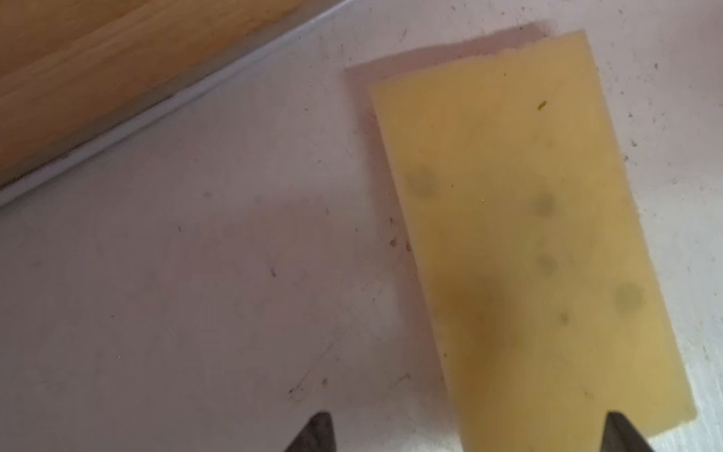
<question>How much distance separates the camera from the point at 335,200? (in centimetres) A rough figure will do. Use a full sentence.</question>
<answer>The point at 335,200 lies at roughly 16 centimetres from the camera.</answer>
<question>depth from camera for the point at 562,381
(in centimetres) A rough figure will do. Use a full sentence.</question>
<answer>Seen from the camera, the point at 562,381 lies at a depth of 13 centimetres.</answer>
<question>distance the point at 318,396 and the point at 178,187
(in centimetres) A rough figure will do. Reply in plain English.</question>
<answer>Straight-line distance, the point at 318,396 to the point at 178,187: 8 centimetres.</answer>
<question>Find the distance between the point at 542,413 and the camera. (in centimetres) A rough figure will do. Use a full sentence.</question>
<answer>From the viewpoint of this photo, the point at 542,413 is 13 centimetres away.</answer>
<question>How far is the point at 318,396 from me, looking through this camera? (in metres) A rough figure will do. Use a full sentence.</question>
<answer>In this image, the depth of the point at 318,396 is roughly 0.15 metres.</answer>
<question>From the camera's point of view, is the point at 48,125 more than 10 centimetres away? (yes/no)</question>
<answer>Yes.</answer>
